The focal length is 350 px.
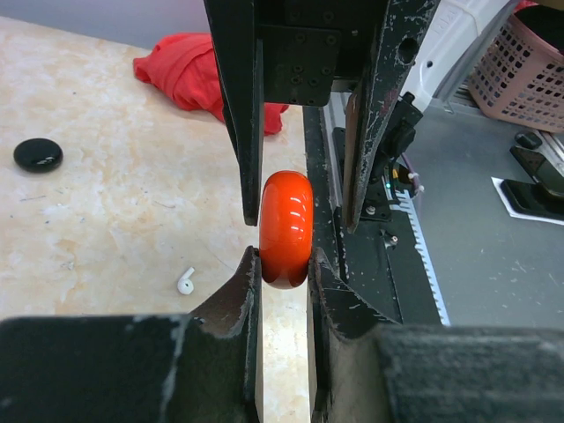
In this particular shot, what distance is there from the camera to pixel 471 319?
0.427 metres

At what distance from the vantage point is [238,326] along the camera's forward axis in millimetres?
73

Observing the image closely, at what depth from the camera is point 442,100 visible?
30.77 inches

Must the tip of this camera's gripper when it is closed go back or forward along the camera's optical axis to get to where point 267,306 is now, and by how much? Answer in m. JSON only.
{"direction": "forward", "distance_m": 0.228}

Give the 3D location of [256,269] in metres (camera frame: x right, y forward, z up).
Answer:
(-0.010, 0.121, -0.020)

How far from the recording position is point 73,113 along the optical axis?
482mm

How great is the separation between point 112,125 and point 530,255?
0.656 m

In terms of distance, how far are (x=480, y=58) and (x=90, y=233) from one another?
0.786 m

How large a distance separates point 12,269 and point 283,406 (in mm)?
294

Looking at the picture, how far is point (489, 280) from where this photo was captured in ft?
1.559

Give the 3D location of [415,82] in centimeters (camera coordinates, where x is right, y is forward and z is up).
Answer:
(15.4, 40.9, 15.5)

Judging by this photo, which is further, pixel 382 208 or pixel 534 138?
pixel 534 138

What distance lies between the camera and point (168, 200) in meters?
0.431

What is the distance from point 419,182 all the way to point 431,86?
0.197 meters

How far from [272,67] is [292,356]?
282 millimetres

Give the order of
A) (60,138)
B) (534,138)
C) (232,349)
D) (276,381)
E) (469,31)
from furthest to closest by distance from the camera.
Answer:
(534,138) > (60,138) > (469,31) > (276,381) > (232,349)

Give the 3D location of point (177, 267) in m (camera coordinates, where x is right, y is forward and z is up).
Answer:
(-0.120, 0.379, -0.061)

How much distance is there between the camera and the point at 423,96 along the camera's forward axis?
1.360ft

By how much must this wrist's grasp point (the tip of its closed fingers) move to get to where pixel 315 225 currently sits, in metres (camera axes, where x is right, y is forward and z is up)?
(0.039, 0.331, 0.001)

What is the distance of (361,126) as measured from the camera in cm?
14.7

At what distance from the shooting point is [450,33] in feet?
1.268

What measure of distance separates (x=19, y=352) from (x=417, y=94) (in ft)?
1.477

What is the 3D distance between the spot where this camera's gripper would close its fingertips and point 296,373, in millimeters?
239

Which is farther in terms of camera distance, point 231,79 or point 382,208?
point 382,208

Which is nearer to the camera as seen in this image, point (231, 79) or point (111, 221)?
point (231, 79)

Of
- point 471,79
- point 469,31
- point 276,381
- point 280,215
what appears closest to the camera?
point 280,215

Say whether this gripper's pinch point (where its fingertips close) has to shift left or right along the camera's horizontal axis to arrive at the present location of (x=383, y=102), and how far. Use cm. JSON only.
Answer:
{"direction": "right", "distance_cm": 3.9}
